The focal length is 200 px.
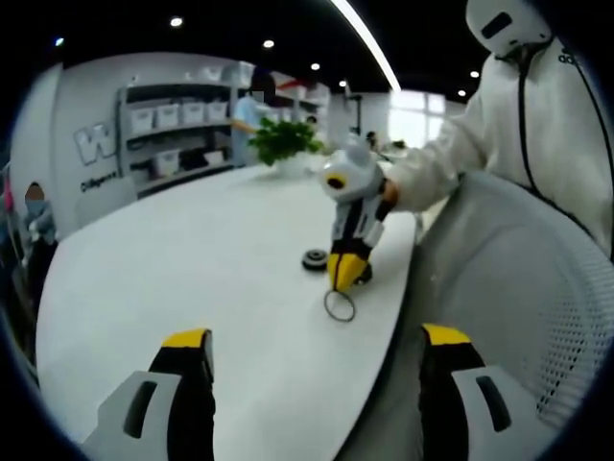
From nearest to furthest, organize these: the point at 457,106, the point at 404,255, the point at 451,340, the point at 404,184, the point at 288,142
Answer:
1. the point at 451,340
2. the point at 404,184
3. the point at 404,255
4. the point at 288,142
5. the point at 457,106

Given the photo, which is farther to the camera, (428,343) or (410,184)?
(410,184)

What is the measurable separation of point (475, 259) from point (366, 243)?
0.435ft

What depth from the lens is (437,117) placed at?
11.640 ft

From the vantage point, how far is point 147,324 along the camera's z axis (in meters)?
0.185

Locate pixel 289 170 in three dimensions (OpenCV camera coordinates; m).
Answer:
(-0.113, -0.310, 0.940)

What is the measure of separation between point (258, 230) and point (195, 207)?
0.324m

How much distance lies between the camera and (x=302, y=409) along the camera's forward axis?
0.416 ft

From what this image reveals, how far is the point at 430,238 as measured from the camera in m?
0.341

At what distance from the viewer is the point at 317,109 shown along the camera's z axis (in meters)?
3.961

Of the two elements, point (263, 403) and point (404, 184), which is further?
point (404, 184)

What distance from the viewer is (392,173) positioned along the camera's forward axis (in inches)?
11.12

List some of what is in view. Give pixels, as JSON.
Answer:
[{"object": "ring", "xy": [338, 305]}]

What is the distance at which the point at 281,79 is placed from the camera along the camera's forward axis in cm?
317.6

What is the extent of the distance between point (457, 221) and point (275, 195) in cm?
56.0

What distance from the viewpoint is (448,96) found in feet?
10.494

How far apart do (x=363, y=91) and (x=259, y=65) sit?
2.833 metres

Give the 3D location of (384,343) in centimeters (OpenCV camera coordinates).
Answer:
(7.7, 11.7, 18.9)
